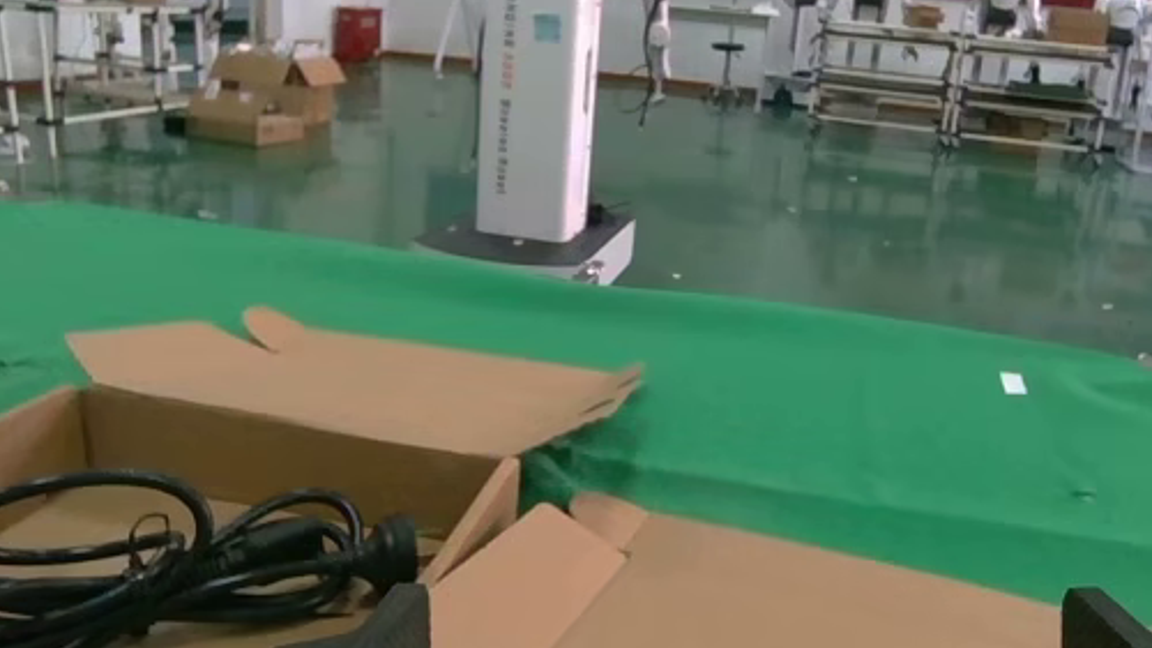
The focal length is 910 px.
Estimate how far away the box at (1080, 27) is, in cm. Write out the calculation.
True size ≈ 35.1 cm
Endpoints: (1046, 25), (1106, 29)
Size in pixels = sqrt((1106 - 1046)^2 + (29 - 25)^2) = 60 px
Depth = focal length * true size / size in pixels = 910 * 35.1 / 60 = 532.4 cm
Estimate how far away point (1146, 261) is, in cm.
383.7
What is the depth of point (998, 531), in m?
0.506
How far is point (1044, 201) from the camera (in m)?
4.649
